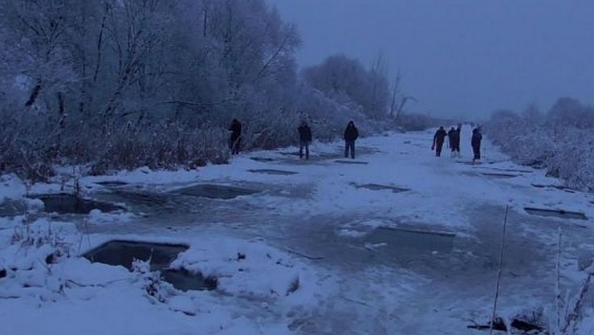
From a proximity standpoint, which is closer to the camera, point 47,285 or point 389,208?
point 47,285

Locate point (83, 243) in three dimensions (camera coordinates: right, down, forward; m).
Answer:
(-2.66, 0.94, 6.62)

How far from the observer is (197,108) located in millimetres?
27383

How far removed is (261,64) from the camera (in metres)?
34.0

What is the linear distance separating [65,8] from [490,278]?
58.1 ft

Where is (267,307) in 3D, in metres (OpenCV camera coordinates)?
(-0.28, 1.32, 5.05)

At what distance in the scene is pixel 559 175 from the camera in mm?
19035

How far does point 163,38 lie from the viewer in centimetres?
2339

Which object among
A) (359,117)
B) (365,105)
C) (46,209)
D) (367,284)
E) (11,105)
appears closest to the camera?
(367,284)

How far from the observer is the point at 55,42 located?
736 inches

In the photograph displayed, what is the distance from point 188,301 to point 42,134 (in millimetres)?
11825

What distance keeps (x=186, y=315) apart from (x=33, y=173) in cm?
886

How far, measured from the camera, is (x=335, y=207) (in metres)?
11.0

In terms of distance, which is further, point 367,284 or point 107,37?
point 107,37

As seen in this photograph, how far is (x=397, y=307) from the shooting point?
17.4 feet

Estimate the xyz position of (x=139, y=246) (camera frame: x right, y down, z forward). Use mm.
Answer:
(-2078, 1036, 7013)

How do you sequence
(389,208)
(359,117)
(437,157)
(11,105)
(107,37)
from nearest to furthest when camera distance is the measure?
(389,208) → (11,105) → (107,37) → (437,157) → (359,117)

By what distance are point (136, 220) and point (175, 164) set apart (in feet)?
25.7

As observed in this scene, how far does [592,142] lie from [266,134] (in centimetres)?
1490

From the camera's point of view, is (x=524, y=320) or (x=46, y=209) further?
(x=46, y=209)

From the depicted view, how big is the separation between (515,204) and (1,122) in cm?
1254

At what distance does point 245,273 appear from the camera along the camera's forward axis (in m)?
5.80

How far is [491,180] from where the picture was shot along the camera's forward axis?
59.4 feet
